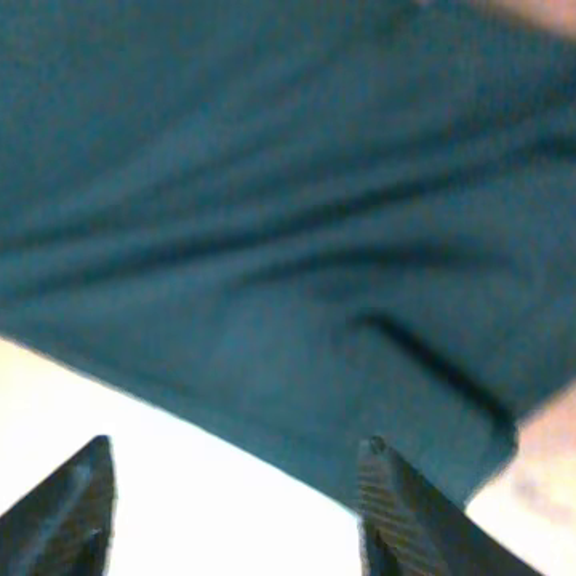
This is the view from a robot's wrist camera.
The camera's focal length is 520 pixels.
1. The black garment at <324, 213>: nearer than 24 in to the end effector's fingertips? (yes/no)
yes
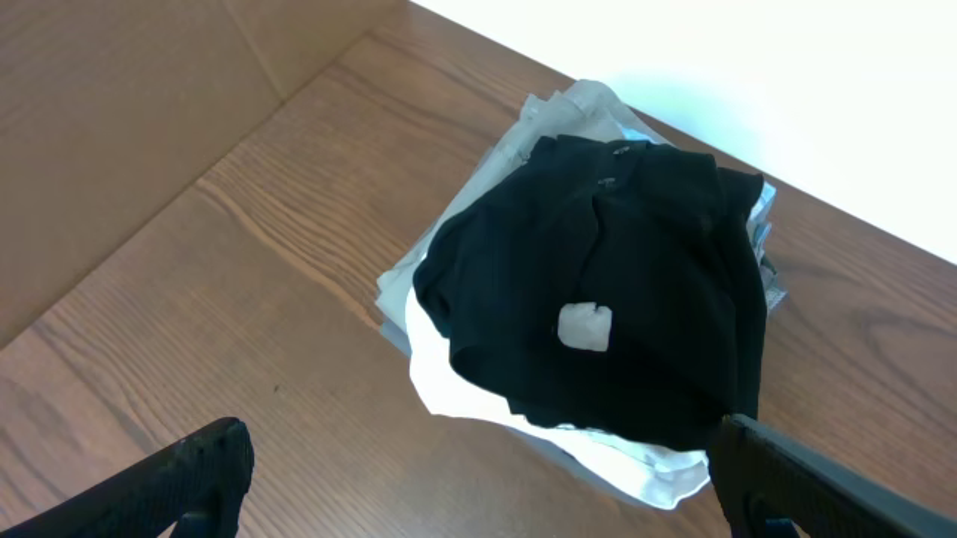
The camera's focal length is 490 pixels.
2. The white garment at <660, 475>: nearer than 5 in to the end effector's fingertips? (yes/no)
no
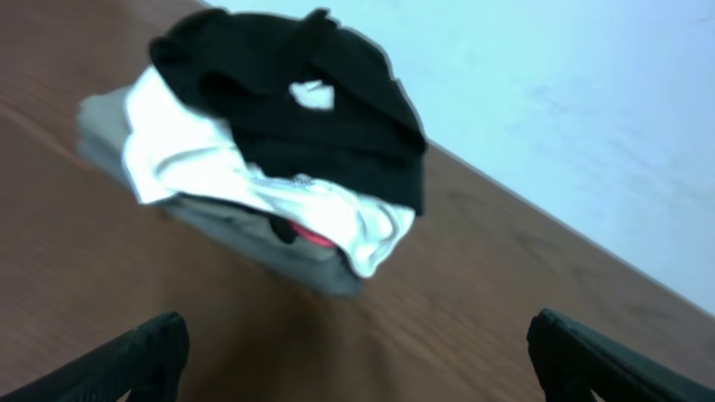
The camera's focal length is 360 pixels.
3. The black garment at <229, 59>: nearer than 10 in to the end effector's fingertips? (yes/no)
yes
